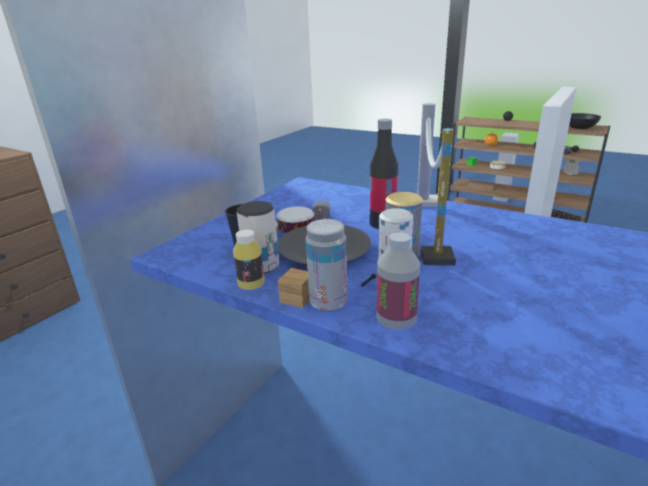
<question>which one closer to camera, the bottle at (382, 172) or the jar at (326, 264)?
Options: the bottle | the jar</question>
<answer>the jar</answer>
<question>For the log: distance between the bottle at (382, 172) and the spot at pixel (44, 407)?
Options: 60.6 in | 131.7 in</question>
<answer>60.6 in</answer>
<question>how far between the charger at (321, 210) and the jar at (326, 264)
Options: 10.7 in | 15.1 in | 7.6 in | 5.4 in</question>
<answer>15.1 in</answer>
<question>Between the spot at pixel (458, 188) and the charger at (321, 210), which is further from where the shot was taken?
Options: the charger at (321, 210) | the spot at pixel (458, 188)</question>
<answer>the spot at pixel (458, 188)</answer>
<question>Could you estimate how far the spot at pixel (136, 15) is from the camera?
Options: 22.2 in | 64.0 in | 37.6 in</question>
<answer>37.6 in</answer>
